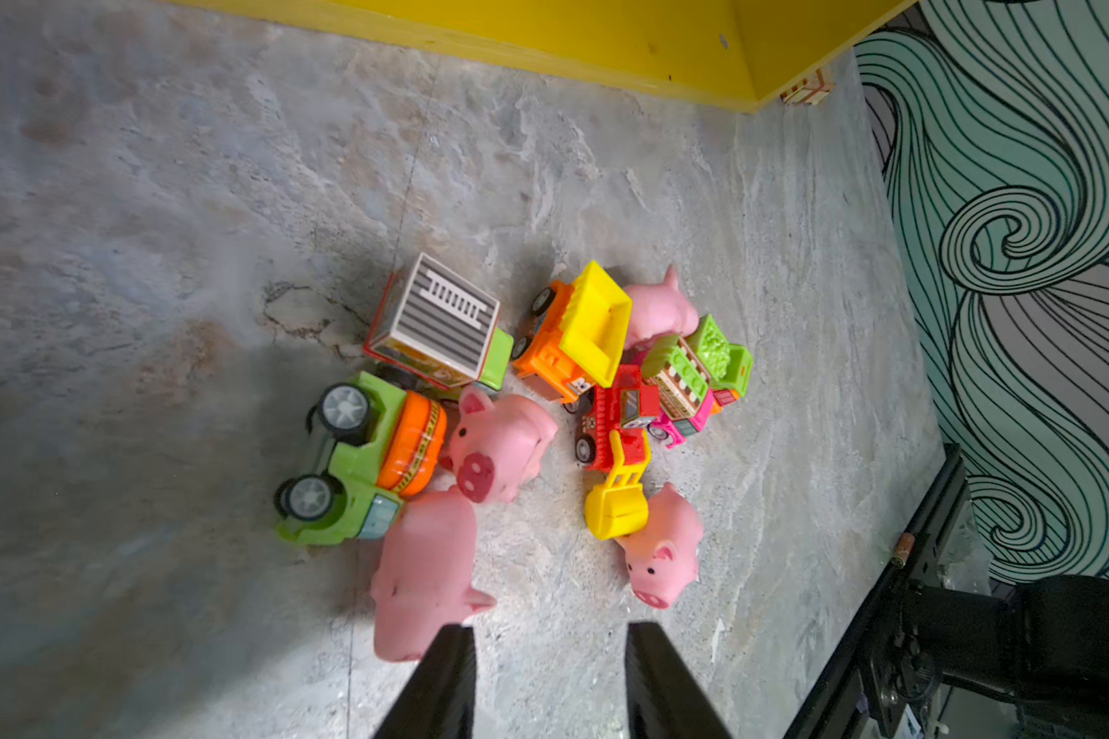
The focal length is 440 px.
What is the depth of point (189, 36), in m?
0.129
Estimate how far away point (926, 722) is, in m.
0.371
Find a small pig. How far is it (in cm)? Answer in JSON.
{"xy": [659, 550], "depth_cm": 18.4}
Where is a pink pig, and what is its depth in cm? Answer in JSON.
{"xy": [425, 596], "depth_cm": 12.6}
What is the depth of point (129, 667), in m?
0.109
